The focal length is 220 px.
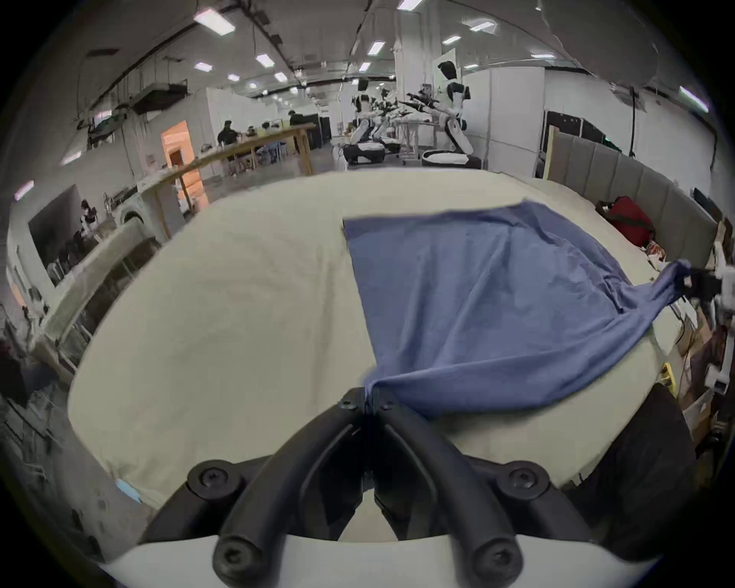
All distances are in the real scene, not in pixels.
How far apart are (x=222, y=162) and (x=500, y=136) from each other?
21.465ft

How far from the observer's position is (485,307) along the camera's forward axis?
0.253 metres

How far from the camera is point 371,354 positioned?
0.227 m

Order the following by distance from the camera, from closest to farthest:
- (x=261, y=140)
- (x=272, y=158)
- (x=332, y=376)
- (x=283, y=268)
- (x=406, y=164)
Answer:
(x=332, y=376) → (x=283, y=268) → (x=261, y=140) → (x=406, y=164) → (x=272, y=158)

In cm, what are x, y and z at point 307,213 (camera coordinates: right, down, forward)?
(-16.5, -22.5, 55.6)

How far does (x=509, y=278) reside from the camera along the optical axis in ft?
0.952

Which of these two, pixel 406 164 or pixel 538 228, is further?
pixel 406 164

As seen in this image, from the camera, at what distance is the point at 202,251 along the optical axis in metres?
0.473

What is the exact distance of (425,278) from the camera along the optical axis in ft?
0.985

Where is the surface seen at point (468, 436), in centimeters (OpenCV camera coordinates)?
(9.1, 12.8, 15.5)

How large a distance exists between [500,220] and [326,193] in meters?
0.545

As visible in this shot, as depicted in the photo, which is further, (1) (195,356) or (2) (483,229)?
(2) (483,229)

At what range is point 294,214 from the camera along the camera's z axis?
0.559 metres

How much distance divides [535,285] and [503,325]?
11.8cm

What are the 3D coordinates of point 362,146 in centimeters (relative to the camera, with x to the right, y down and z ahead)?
(-8.9, -239.7, 299.7)

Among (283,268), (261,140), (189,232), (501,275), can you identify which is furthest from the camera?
(261,140)

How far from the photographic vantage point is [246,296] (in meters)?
0.314

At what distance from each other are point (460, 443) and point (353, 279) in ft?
0.826

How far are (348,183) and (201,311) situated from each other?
0.676 metres

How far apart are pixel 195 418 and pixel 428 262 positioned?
1.248 feet

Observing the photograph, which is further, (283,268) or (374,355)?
(283,268)

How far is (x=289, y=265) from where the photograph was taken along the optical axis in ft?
1.202

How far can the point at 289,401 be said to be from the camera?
191 mm
